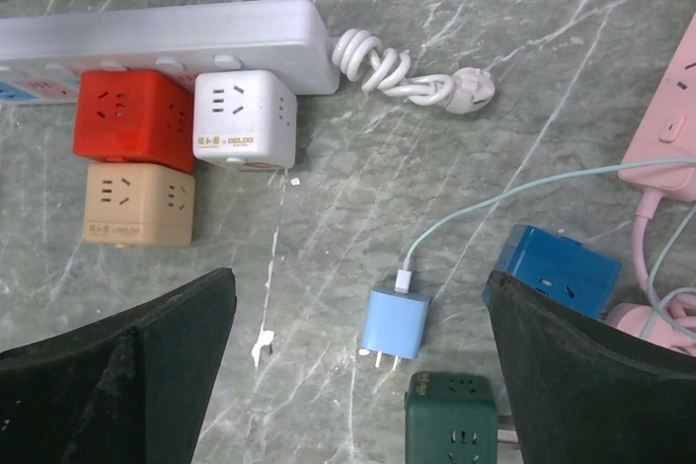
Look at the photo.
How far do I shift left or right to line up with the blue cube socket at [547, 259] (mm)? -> Estimate: 107 millimetres right.
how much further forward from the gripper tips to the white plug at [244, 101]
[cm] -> 16 centimetres along the approach axis.
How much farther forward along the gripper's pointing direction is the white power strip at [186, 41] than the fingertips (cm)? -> I'd say 18 centimetres.
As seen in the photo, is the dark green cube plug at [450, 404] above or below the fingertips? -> In the photo, the dark green cube plug at [450, 404] is below the fingertips.
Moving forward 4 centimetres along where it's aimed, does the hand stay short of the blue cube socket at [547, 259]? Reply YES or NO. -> YES.
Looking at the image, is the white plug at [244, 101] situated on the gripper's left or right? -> The white plug at [244, 101]? left.
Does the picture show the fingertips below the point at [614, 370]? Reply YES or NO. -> NO.
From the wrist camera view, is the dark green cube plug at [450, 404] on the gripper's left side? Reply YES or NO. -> NO.
